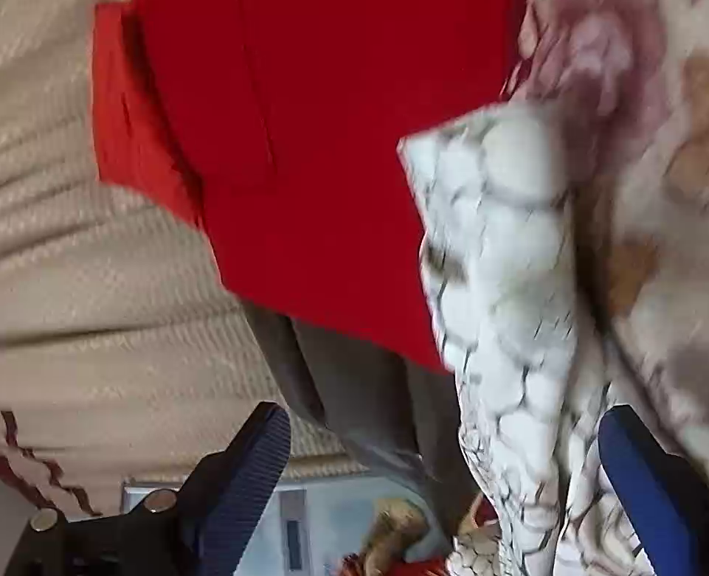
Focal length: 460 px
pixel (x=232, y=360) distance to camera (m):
1.181
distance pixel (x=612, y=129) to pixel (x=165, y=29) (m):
0.589
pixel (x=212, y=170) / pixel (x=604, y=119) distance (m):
0.609
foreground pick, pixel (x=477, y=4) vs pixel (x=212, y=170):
pixel (x=477, y=4)
